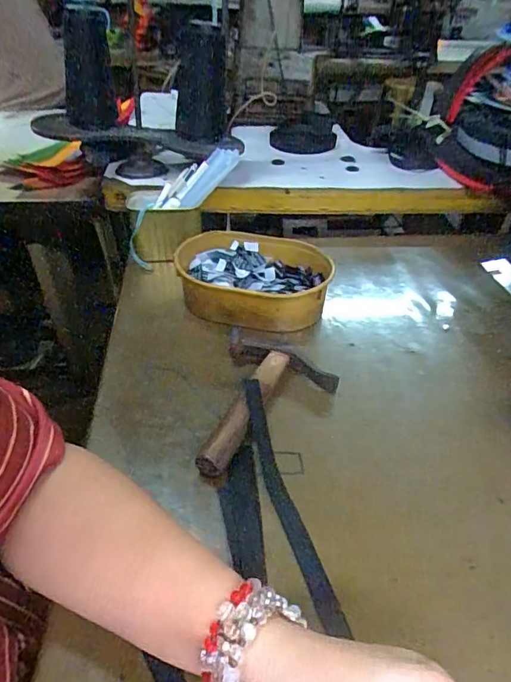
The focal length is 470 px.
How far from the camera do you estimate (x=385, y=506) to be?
390 mm

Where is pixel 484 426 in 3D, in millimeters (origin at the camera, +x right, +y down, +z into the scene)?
(215, 80, 440)

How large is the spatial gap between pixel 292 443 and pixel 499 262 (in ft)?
1.171

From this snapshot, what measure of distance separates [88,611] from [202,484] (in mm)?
130

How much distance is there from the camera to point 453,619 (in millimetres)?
323

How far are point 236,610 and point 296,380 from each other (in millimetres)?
269

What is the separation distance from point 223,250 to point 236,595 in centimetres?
43.3

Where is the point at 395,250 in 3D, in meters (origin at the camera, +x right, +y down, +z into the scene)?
(0.207, -0.134, 0.695)

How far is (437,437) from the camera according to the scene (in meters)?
0.435

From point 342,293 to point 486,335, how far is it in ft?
0.601

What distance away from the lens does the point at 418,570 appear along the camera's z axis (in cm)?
35.0

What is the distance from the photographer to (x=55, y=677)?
11.36 inches

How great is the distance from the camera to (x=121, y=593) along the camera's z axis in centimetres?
27.1

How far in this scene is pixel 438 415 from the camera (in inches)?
17.91

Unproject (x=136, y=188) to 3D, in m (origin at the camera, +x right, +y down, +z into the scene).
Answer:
(-0.171, -0.219, 0.673)

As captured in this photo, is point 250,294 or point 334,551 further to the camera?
point 250,294

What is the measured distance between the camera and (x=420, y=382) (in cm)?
49.4

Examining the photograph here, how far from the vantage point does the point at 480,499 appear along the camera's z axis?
389 mm

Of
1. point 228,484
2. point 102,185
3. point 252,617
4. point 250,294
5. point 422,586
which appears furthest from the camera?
point 102,185

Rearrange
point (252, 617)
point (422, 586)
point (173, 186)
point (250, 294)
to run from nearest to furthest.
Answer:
point (252, 617) < point (422, 586) < point (250, 294) < point (173, 186)

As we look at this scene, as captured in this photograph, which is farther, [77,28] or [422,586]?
[77,28]

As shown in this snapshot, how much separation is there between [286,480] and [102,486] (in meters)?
0.159

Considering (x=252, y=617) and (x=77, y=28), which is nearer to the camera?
(x=252, y=617)
